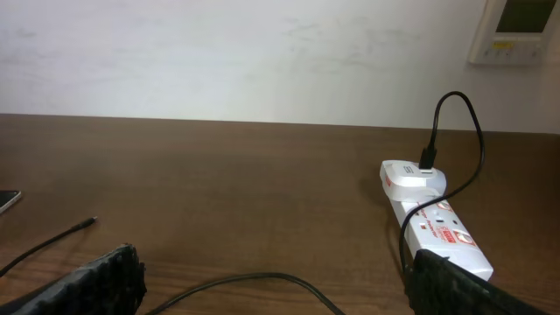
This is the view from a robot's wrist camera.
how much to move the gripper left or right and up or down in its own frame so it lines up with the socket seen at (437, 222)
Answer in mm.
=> right by 180 / down by 129
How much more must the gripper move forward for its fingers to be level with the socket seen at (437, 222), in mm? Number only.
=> 188
